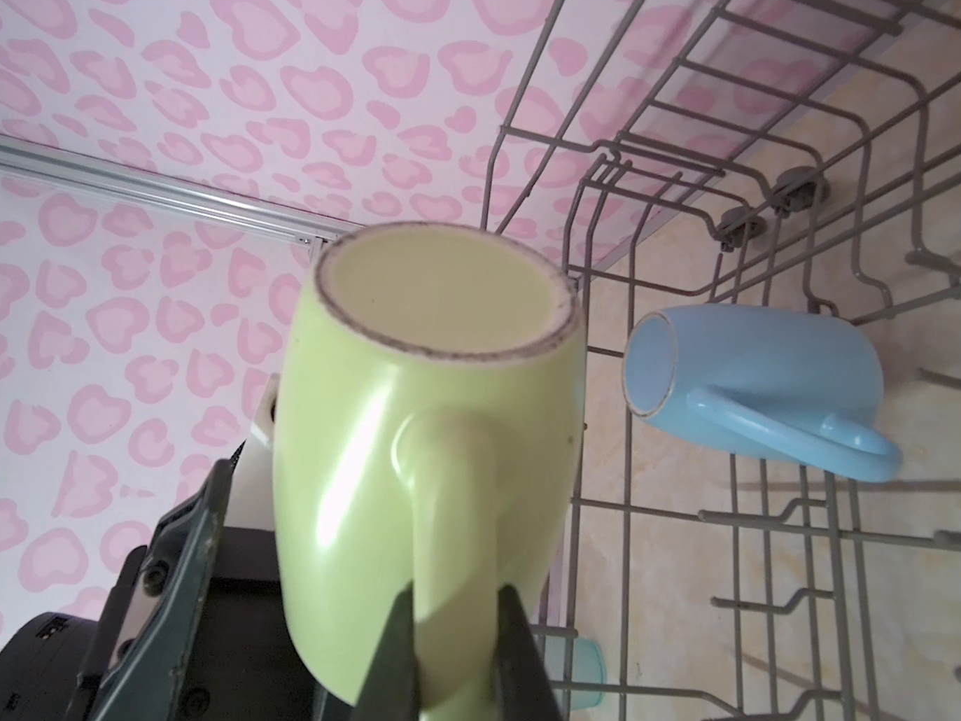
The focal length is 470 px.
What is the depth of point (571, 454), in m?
0.10
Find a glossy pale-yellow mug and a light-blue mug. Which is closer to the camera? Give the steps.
Glossy pale-yellow mug: at (434, 367), depth ≈ 8.0 cm
Light-blue mug: at (756, 381), depth ≈ 23.3 cm
Depths: 8.0 < 23.3
Closer to the camera: glossy pale-yellow mug
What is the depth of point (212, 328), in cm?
66.1
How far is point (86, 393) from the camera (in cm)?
61.2
